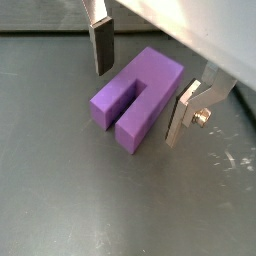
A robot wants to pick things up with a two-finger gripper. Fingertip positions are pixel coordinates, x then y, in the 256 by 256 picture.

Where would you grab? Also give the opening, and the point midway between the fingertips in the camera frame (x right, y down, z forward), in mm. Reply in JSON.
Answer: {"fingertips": [[85, 104], [166, 127]], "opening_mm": 85, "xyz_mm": [0, -10, 160]}

